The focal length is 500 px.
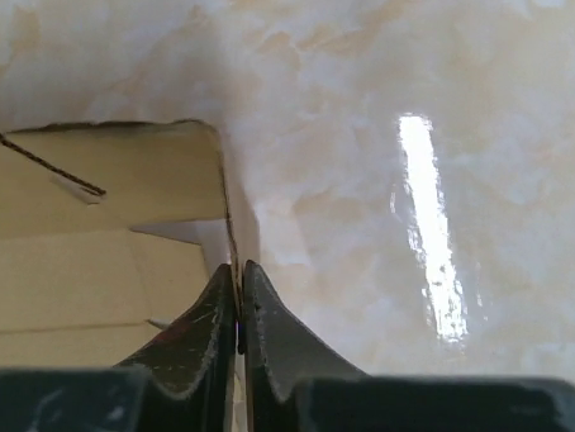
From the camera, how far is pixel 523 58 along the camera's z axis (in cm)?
20.8

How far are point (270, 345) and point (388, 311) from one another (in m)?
0.146

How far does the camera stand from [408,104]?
21.1 centimetres

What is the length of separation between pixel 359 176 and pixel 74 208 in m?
0.125

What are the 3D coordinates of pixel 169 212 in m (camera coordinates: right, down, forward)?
(-0.052, -0.002, 0.216)

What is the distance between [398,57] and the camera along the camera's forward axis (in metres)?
0.209

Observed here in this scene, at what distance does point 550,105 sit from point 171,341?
190 mm

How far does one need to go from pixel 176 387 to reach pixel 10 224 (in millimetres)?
187

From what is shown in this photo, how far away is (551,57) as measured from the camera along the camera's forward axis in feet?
0.680

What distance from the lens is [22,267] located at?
221mm

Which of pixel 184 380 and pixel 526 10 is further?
pixel 526 10

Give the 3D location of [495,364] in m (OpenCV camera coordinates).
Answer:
(0.092, 0.065, 0.225)

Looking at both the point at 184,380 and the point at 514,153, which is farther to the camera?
the point at 514,153

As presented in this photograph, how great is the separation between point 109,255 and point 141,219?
0.023 meters

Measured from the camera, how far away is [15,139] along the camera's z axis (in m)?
0.213

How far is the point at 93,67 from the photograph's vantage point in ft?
0.696

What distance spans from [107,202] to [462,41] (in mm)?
165

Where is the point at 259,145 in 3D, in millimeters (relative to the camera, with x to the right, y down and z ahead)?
(-13, -31, 215)

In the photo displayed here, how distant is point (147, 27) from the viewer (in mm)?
209

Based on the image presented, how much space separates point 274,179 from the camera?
0.217 m

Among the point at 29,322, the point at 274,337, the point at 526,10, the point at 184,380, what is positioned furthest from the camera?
the point at 29,322

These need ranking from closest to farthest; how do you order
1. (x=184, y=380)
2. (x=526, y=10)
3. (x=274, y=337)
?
1. (x=184, y=380)
2. (x=274, y=337)
3. (x=526, y=10)
